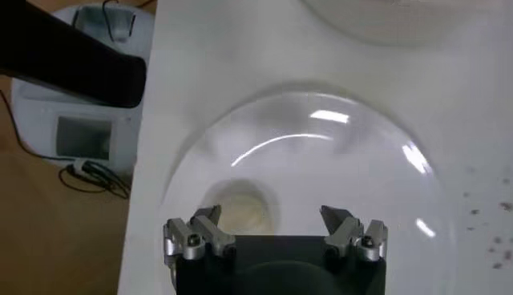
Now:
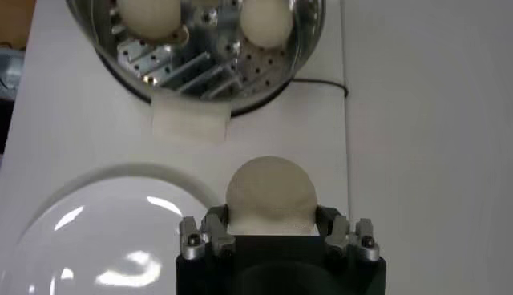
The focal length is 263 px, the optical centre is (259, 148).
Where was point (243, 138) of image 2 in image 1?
[450, 54]
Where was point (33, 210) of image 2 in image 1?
[183, 142]
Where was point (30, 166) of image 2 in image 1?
[177, 86]
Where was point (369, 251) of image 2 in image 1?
on the gripper
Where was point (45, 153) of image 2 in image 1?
[193, 70]
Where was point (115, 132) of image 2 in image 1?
[276, 44]
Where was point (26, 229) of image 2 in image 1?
[177, 165]
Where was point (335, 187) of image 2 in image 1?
out of view
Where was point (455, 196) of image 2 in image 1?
out of view
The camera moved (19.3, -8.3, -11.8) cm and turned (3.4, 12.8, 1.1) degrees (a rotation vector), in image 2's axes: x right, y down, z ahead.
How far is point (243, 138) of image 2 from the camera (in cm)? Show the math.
In image 1: (450, 54)
Lens distortion: small
Without the rotation = (450, 54) rotated by (-3.4, -12.8, -1.1) degrees = (368, 79)
Disparity in x = 368 - 243 = 125 px
Pixels from centre = 368 - 259 = 109 px
Depth = (focal length × move right - pixels from centre × move ahead) / disparity = (263 × 19.3 - 109 × (-11.8)) / 125 = (5075.9 - (-1286.2)) / 125 = 6362.1 / 125 = 50.9 cm
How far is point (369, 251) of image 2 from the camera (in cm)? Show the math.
In image 1: it moves with the camera, so can't triangulate
Depth by eye ≈ 14.6 cm
